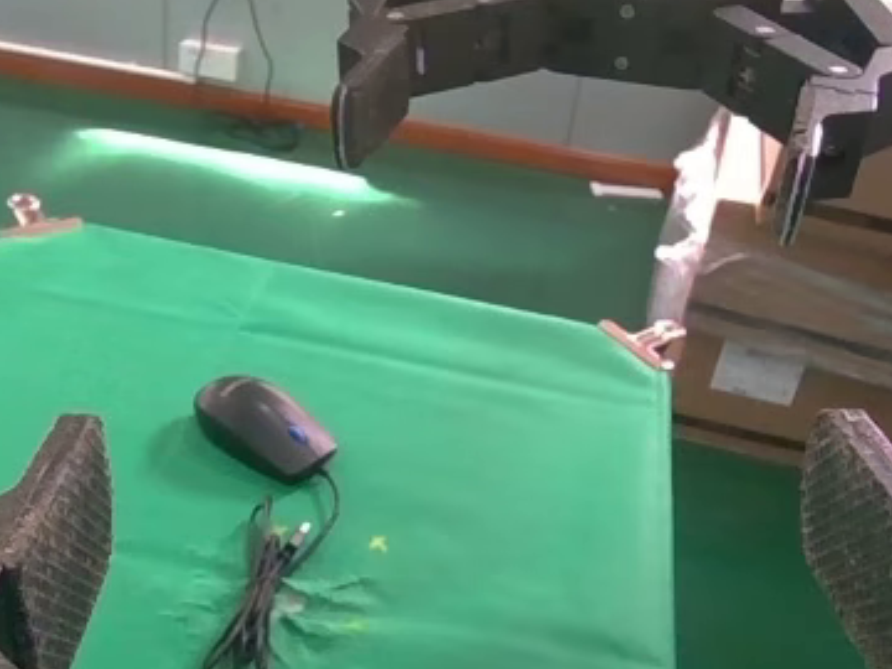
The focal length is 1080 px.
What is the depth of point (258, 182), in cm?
287.8
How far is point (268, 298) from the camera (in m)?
0.892
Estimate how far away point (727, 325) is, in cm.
188.0
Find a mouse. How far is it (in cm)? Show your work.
Position in the image: (266, 427)
Edge pixels: (241, 460), (287, 395)
Size in pixels = √((287 - 241)² + (460 - 395)²) = 80 px
Physical size ≈ 5.5 cm
Distance from the camera = focal length · physical size / size in pixels = 1080 · 5.5 / 80 = 74.2 cm
